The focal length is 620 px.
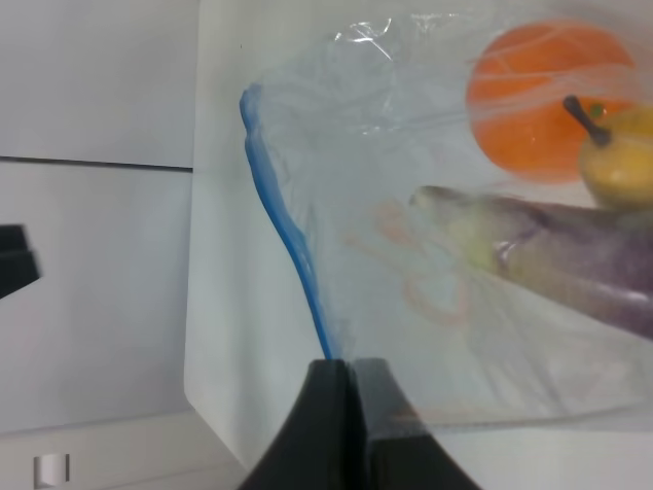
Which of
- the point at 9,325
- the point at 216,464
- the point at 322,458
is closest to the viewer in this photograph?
the point at 322,458

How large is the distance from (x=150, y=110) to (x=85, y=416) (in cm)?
46.4

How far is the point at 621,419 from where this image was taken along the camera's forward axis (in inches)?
12.34

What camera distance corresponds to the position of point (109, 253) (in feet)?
2.935

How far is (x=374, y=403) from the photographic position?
98 mm

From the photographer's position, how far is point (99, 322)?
0.916 m

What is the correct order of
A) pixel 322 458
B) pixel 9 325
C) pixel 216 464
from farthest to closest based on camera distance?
pixel 216 464 → pixel 9 325 → pixel 322 458

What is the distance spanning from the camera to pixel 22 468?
135.9cm

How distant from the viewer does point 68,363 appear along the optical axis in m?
0.911

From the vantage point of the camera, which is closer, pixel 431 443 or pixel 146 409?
pixel 431 443

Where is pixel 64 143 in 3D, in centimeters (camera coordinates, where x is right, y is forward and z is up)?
(-34.4, 83.1, 13.3)

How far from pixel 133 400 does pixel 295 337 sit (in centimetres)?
45.4

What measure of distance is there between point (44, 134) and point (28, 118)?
0.026 m

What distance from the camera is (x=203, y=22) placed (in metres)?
0.854

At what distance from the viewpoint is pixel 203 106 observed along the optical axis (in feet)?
2.828

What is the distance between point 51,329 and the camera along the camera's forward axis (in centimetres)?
88.4

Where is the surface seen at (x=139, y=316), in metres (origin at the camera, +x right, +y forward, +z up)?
(-0.280, 0.943, -0.107)

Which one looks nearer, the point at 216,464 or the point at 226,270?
the point at 226,270

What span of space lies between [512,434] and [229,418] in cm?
48.9

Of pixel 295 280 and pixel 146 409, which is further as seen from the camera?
pixel 146 409

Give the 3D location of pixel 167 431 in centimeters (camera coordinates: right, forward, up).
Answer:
(-37.2, 147.6, -43.6)

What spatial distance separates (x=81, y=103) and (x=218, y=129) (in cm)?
18.5
